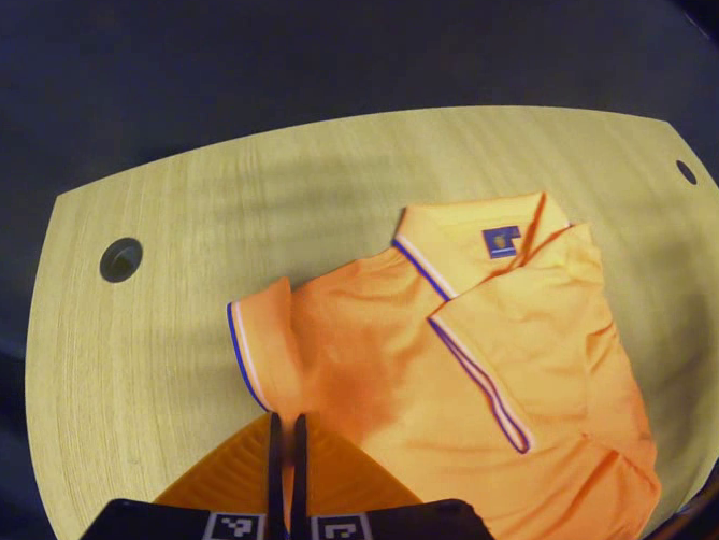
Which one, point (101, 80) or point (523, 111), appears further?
point (523, 111)

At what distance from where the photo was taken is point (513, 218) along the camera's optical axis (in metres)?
0.304

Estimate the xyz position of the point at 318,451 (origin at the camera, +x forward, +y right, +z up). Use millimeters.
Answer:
(109, -12, -75)

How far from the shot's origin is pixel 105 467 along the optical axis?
0.681 ft

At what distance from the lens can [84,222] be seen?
0.329m

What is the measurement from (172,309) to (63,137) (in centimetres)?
26.1

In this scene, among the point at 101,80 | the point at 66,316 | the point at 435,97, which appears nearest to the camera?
the point at 101,80

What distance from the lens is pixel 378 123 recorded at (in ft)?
1.244

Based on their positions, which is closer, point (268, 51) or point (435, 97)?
point (268, 51)

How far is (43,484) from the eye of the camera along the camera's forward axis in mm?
179

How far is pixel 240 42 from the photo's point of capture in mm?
235

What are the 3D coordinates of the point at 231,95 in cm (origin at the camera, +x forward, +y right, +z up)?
(29.8, -12.3, 21.0)

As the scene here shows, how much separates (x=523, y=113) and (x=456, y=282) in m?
0.317

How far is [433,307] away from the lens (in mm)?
278

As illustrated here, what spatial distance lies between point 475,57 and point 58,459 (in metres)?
0.669

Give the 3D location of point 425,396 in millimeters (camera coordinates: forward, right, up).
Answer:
(246, 54, -108)

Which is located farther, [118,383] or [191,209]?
[191,209]

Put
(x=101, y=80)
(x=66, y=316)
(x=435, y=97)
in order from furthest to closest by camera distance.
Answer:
(x=435, y=97) > (x=66, y=316) > (x=101, y=80)

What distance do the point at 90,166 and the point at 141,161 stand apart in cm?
6.9

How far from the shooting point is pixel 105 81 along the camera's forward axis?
210 millimetres

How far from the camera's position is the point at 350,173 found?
35.5 centimetres

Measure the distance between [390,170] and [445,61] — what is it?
161mm

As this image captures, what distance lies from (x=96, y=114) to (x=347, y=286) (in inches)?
12.82
